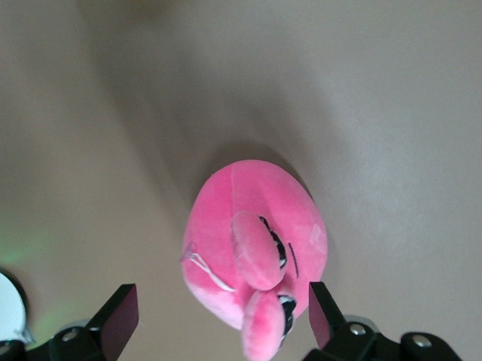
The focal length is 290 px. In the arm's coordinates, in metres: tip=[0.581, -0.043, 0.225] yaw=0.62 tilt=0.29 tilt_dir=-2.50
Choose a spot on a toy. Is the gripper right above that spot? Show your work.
Toy: at (256, 225)
Where the gripper would land: (243, 261)
Offset right in the image ≈ 0.005 m
Offset up in the image ≈ 0.021 m
Image right, in the arm's axes = (cos(yaw), sin(yaw)) = (cos(0.62), sin(0.62)) = (0.814, 0.581)
Image up, in the arm's axes = (-sin(yaw), cos(yaw)) = (-0.581, 0.814)
Move = offset right * image right + offset up * image up = 0.005 * (0.814, 0.581) + 0.021 * (-0.581, 0.814) = (-0.008, 0.020) m
New position = tip + move = (0.581, -0.043) + (-0.008, 0.020) = (0.573, -0.023) m
Distance to move = sqrt((-0.008)^2 + 0.020^2) = 0.022 m
Lined up (within 0.02 m)? 0.022 >= 0.02, so no
